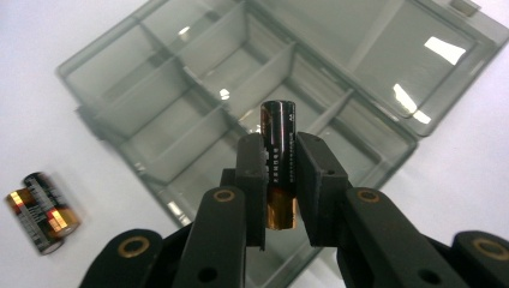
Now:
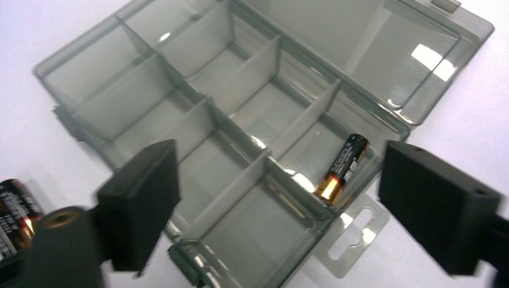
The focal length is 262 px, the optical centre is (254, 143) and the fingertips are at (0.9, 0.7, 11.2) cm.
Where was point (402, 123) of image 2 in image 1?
[410, 133]
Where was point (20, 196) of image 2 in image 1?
[46, 188]
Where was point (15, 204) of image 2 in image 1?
[42, 196]
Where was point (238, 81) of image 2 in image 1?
[254, 85]
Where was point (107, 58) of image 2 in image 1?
[124, 56]
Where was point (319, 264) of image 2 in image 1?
[323, 262]
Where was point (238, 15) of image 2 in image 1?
[254, 14]
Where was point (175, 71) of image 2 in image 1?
[192, 73]
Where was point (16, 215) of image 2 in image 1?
[44, 206]
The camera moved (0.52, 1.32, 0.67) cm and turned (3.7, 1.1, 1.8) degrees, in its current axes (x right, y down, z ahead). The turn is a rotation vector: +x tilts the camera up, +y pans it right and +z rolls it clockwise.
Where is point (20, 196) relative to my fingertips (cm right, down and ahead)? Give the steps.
Match in image 1: (46, 188)
Lens distortion: small
Corrected for the turn = (46, 188) rotated by (-3.7, -1.1, -1.8) degrees = (36, 213)
Shift in y = 213 − 196 = 17 px
Pixels from centre = 213 − 143 = 70 px
Depth = (focal length × move down − pixels from centre × move ahead) / shift = (262 × 1.32 − 70 × 0.67) / 17 = (345.84 − 46.9) / 17 = 298.94 / 17 = 17.6 cm
Right of the camera ≈ -15.9 cm
Down from the camera ≈ 3.6 cm
Offset = (right, down, depth) − fingertips = (-15.9, 3.6, 17.6) − (0.9, 0.7, 11.2) = (-16.8, 2.9, 6.4) cm
Between the fingers? no
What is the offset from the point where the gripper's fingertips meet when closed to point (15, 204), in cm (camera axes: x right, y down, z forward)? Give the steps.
Match in image 1: (42, 196)
Lens distortion: small
Corrected for the turn = (42, 196) rotated by (-3.7, -1.1, -1.8) degrees = (32, 222)
Shift in y = 222 − 204 = 18 px
Pixels from centre = 222 − 143 = 79 px
Depth = (focal length × move down − pixels from centre × move ahead) / shift = (262 × 1.32 − 79 × 0.67) / 18 = (345.84 − 52.93) / 18 = 292.91 / 18 = 16.3 cm
Right of the camera = (x − centre x) × depth / focal length = (15 − 254) × 16.3 / 262 = -14.9 cm
Down from the camera = (y − centre y) × depth / focal length = (204 − 143) × 16.3 / 262 = 3.8 cm
Offset = (right, down, depth) − fingertips = (-14.9, 3.8, 16.3) − (0.9, 0.7, 11.2) = (-15.8, 3.1, 5.1) cm
Between the fingers? no
